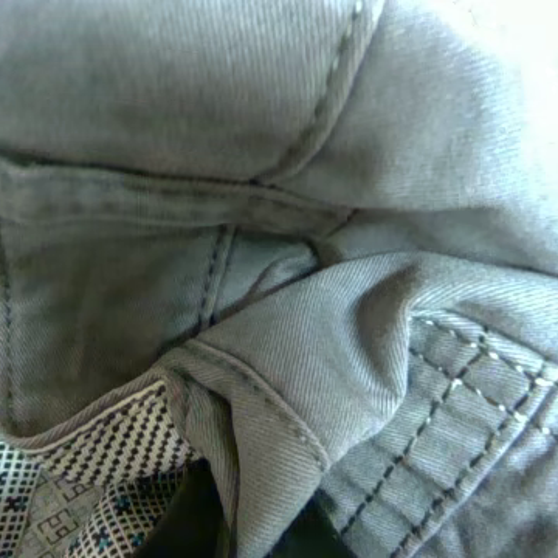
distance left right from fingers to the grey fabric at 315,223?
13 millimeters right
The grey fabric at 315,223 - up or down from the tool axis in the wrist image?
up
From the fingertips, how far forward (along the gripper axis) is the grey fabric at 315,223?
14 millimeters
